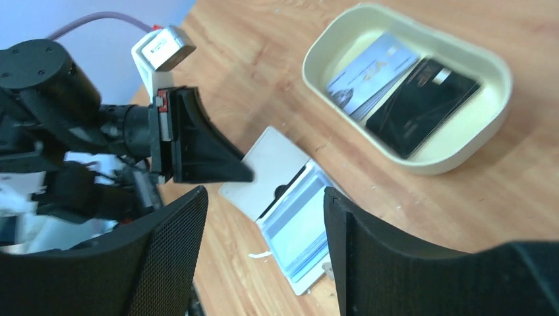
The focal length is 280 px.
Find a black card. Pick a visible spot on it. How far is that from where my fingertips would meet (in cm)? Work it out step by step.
Where the fingertips would meet: pixel (265, 193), depth ≈ 14.9 cm
Black card: pixel (422, 105), depth ≈ 24.7 cm
Forward = object depth - fingertip depth = 24.7 - 14.9 = 9.8 cm
Right of the fingertips ≈ 13.4 cm
Down from the fingertips ≈ -6.4 cm
Straight-line distance = √(forward² + right² + down²) = √(9.8² + 13.4² + (-6.4)²) = 17.8 cm
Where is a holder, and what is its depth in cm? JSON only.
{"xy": [296, 227], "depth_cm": 29.4}
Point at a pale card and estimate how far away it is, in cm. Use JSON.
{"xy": [372, 76], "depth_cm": 28.5}
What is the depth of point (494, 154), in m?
0.214
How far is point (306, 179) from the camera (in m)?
0.302
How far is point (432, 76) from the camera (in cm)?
24.9
